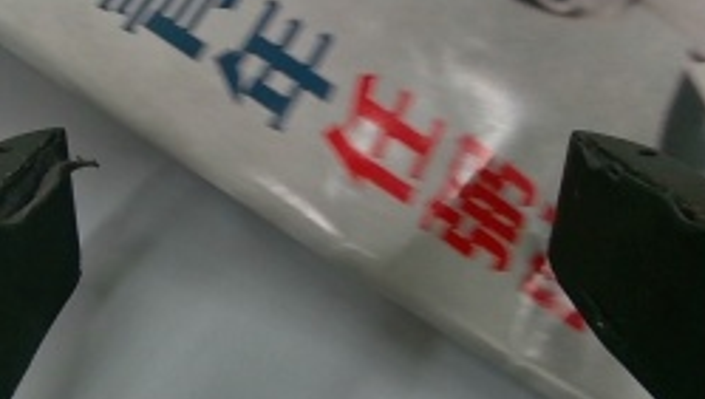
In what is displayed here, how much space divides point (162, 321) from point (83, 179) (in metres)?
0.032

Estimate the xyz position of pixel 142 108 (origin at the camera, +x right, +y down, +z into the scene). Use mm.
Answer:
(-27, -12, 77)

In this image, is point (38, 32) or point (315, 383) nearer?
point (38, 32)

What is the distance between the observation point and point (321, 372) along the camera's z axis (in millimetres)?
115

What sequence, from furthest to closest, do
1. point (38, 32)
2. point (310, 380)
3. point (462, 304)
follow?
point (310, 380) → point (462, 304) → point (38, 32)

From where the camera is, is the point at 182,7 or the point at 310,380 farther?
the point at 310,380

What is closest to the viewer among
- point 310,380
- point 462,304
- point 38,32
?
point 38,32

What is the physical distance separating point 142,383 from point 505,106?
7.7 cm

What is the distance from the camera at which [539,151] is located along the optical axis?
0.102 meters

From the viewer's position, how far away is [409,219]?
0.299 ft

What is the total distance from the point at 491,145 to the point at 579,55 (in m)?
0.025

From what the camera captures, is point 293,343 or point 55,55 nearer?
point 55,55

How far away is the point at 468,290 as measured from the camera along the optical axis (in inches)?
3.71

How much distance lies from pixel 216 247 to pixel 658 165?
75 mm

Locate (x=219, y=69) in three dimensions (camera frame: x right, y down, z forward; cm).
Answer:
(-1.8, -1.8, 8.1)

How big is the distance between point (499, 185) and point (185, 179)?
0.197 ft

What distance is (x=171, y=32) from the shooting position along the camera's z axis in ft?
0.260

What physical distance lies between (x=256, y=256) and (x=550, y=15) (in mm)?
68

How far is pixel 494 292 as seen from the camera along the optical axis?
3.77 inches

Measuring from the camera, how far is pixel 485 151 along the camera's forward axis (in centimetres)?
9.8

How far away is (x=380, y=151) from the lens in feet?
0.296

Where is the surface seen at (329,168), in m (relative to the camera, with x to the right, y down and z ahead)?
(-0.003, -0.004, 0.087)

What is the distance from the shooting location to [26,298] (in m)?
0.071
